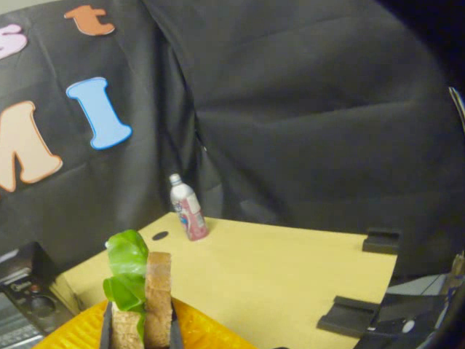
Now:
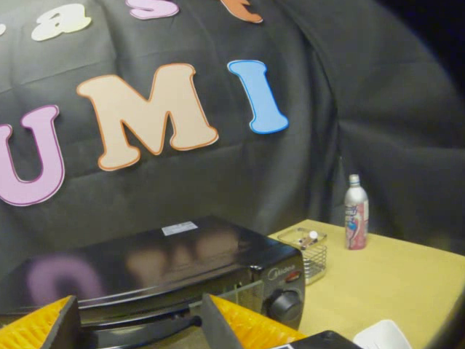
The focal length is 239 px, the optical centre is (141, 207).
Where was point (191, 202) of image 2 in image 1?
[53, 222]
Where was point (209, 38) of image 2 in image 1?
[51, 67]
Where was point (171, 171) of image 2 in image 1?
[28, 201]
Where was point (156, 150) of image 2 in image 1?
[10, 187]
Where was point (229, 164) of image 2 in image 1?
[79, 182]
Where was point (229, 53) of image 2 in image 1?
[70, 77]
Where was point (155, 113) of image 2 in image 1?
[3, 156]
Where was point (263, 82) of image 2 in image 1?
[103, 98]
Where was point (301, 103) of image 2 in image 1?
[145, 108]
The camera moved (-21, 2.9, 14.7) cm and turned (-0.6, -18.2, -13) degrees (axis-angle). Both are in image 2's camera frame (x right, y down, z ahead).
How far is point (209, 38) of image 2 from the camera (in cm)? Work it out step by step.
Same point in image 1: (51, 67)
Lens distortion: too large to triangulate
Estimated depth ~ 62.1 cm
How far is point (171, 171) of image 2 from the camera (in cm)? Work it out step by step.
Same point in image 1: (28, 201)
Lens distortion: too large to triangulate
Estimated depth ~ 67.8 cm
